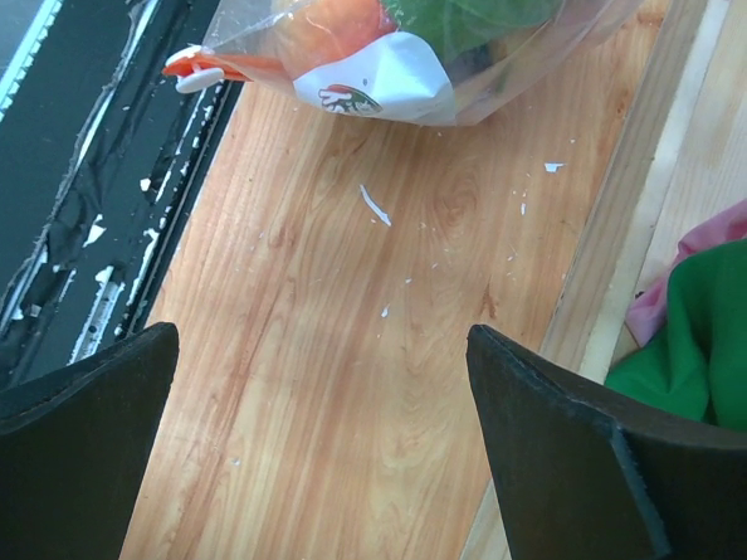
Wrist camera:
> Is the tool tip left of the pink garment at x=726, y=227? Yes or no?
yes
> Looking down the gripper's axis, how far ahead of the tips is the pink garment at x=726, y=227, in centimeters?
I'd say 11.8 cm.
